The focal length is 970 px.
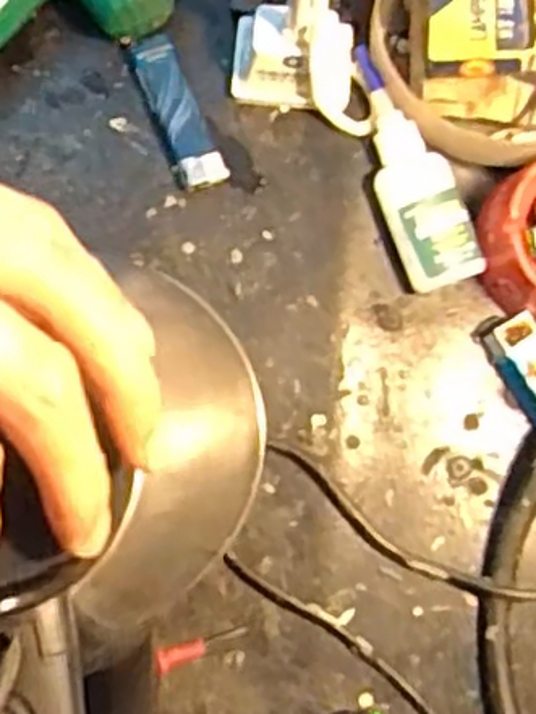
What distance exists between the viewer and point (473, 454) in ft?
1.574

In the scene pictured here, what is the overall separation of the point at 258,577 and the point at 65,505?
0.837 feet

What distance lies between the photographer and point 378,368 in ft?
1.582

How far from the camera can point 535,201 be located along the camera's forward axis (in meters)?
0.461

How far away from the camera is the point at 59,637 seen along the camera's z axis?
0.872 feet

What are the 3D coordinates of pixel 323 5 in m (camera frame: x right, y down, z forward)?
(0.026, -0.166, 0.441)

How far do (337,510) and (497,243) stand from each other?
0.151 meters

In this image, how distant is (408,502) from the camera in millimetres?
478

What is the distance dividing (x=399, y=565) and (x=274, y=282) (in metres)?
0.150

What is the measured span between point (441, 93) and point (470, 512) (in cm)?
20.5

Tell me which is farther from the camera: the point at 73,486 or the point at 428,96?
the point at 428,96

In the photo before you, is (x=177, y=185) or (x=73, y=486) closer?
(x=73, y=486)

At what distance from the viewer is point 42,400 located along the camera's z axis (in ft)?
0.675

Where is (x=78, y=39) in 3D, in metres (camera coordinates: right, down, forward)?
(-0.098, -0.165, 0.489)

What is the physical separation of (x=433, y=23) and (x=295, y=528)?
25.1cm

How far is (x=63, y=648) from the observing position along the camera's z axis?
10.48 inches

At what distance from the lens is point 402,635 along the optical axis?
472mm

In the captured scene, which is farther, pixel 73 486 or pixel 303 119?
pixel 303 119

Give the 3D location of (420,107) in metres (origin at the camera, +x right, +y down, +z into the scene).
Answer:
(0.076, -0.124, 0.468)

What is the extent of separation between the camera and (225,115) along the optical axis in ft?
1.615

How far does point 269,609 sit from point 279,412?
3.64 inches
